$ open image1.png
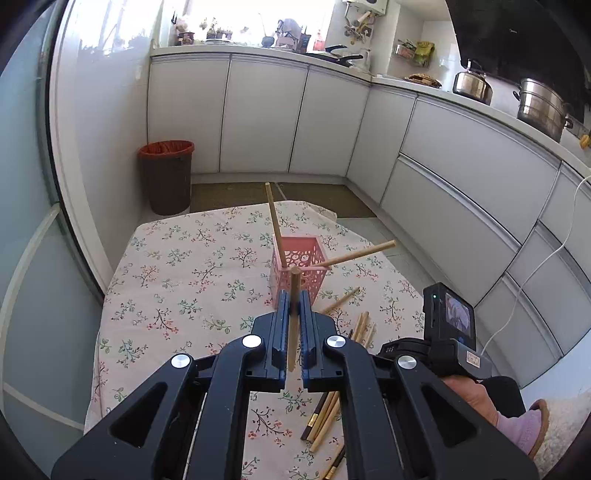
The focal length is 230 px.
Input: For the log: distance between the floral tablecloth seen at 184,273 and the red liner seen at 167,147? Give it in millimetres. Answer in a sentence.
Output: Measured in 3D, the distance from the floral tablecloth seen at 184,273 to the red liner seen at 167,147 is 826 mm.
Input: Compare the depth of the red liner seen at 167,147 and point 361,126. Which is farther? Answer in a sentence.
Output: For the red liner seen at 167,147 versus point 361,126, the deeper object is point 361,126.
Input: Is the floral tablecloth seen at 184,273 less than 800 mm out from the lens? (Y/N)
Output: Y
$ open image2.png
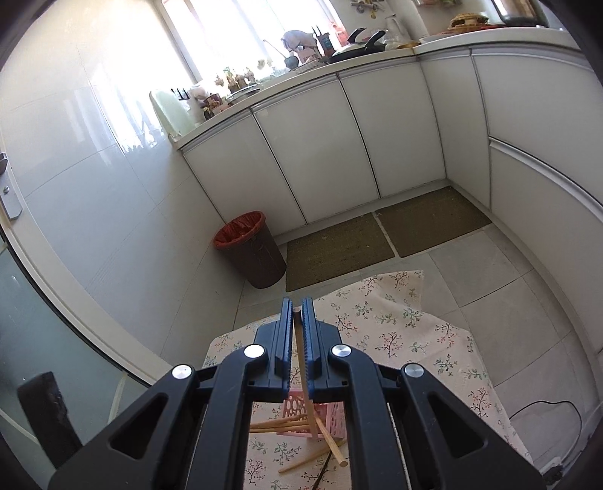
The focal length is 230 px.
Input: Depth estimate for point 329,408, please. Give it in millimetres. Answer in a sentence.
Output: Looking through the camera, point 329,408 is about 253 mm away.
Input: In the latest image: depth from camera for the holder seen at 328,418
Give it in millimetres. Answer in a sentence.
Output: The camera sees the holder seen at 328,418 at a depth of 240 mm.
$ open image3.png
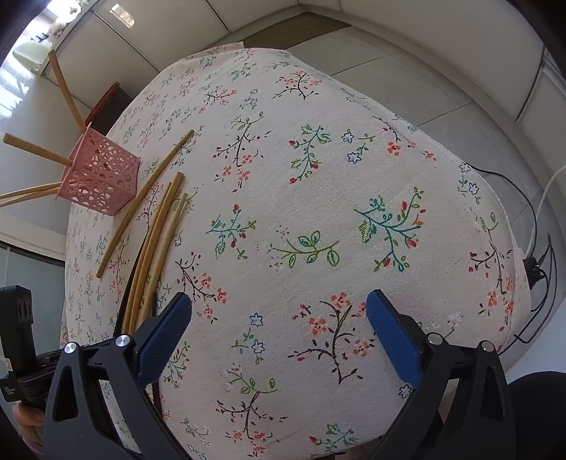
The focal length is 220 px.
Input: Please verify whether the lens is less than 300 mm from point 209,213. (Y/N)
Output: Y
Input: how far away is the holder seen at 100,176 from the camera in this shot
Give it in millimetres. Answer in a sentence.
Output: The camera sees the holder seen at 100,176 at a depth of 180 mm.
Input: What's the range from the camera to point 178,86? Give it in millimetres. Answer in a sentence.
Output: Point 178,86 lies at roughly 285 mm from the camera.
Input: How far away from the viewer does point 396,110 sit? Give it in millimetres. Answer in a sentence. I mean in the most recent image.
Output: The camera sees point 396,110 at a depth of 402 mm.
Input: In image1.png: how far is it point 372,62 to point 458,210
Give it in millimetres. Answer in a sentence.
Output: Taking depth into account, point 372,62 and point 458,210 are 1397 mm apart.
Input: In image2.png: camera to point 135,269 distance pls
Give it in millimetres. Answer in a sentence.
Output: Point 135,269 appears at a camera distance of 571 mm.
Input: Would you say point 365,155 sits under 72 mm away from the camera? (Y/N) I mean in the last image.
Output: N
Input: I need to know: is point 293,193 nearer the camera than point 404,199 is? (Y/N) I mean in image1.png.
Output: N
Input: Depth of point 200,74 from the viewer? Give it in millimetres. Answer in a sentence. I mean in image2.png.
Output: The camera sees point 200,74 at a depth of 1195 mm.
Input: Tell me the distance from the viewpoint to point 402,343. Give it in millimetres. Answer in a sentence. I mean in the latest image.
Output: Seen from the camera, point 402,343 lies at a depth of 71 mm.
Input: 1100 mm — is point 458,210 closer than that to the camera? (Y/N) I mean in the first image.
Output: Y
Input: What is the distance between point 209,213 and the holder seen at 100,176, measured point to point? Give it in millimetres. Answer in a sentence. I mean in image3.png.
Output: The actual distance between point 209,213 and the holder seen at 100,176 is close to 154 mm.
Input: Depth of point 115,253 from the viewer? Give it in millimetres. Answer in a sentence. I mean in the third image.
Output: Measured from the camera, point 115,253 is 219 mm away.
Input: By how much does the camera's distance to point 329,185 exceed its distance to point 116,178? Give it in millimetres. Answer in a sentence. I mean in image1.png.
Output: The depth of point 329,185 minus the depth of point 116,178 comes out to 869 mm.
